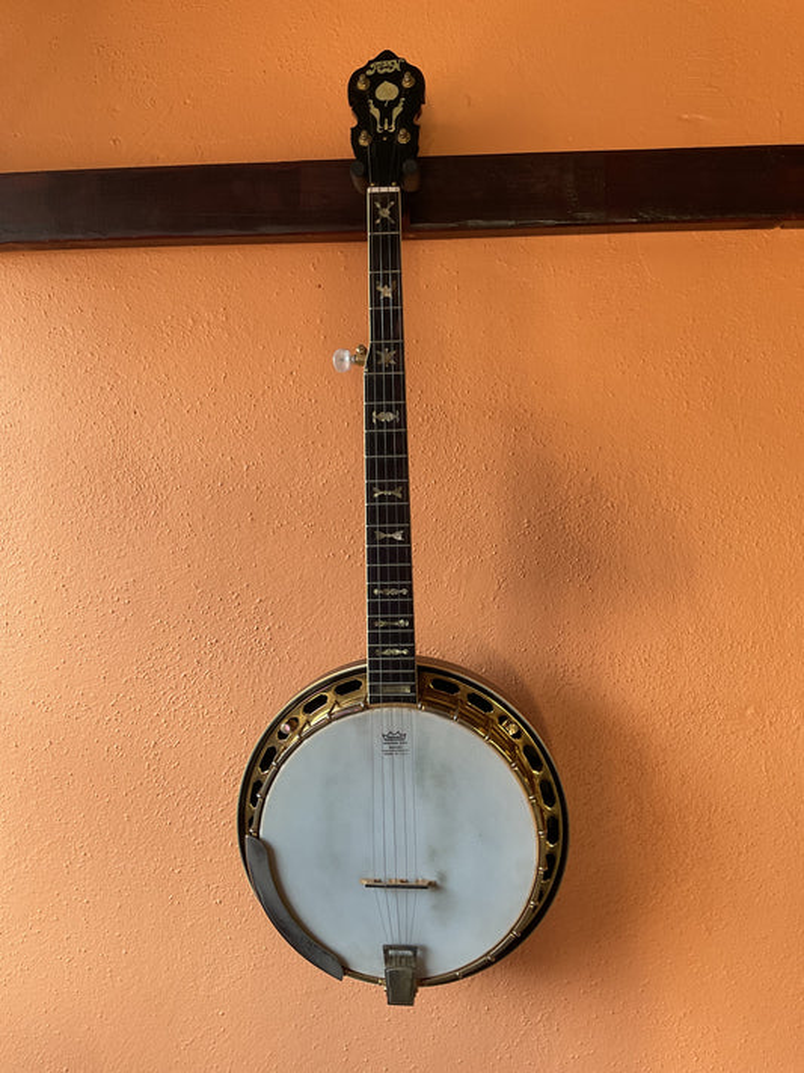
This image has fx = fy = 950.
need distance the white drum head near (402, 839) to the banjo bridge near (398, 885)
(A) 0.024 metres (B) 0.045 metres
(B)

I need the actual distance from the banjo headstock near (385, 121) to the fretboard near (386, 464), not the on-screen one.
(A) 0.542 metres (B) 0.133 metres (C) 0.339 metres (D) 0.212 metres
(C)

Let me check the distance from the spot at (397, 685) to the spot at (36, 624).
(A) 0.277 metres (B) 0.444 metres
(B)

